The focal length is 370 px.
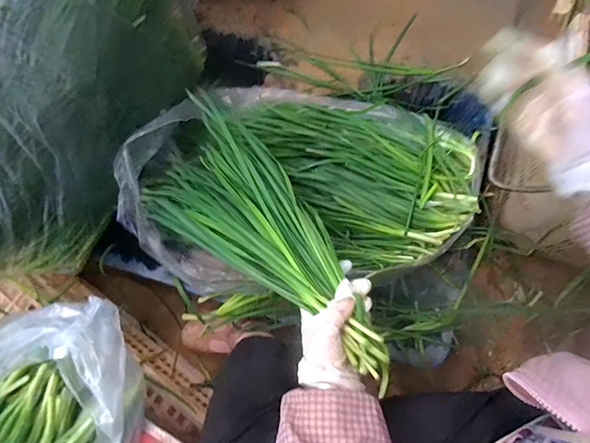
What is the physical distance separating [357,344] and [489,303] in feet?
1.666

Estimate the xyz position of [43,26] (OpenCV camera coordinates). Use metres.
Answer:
(-0.314, -0.243, 0.467)

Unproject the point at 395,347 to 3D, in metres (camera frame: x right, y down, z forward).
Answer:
(0.170, 0.213, 0.635)

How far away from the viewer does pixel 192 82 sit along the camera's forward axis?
755 millimetres

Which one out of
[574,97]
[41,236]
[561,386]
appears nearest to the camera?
[561,386]

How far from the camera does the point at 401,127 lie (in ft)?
2.020

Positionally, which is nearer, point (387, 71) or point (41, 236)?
point (41, 236)

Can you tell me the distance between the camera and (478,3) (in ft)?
2.816

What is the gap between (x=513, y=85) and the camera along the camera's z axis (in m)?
0.367

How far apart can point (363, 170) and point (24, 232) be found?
0.513 meters

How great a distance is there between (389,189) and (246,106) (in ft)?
1.074

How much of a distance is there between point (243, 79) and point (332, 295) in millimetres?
661

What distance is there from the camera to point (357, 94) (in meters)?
0.780

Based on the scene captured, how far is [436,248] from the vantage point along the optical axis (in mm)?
567

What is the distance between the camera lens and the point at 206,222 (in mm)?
471

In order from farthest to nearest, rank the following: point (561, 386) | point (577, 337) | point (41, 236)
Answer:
1. point (577, 337)
2. point (41, 236)
3. point (561, 386)

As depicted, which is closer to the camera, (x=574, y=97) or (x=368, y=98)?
(x=574, y=97)

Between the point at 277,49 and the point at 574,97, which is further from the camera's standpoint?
the point at 277,49

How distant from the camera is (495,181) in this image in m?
0.528

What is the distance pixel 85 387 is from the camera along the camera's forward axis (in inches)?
11.40

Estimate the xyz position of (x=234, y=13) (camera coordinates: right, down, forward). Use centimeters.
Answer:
(-13.6, -47.0, 84.3)

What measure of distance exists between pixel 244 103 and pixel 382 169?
30.6 cm

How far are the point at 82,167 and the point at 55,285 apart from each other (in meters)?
0.228
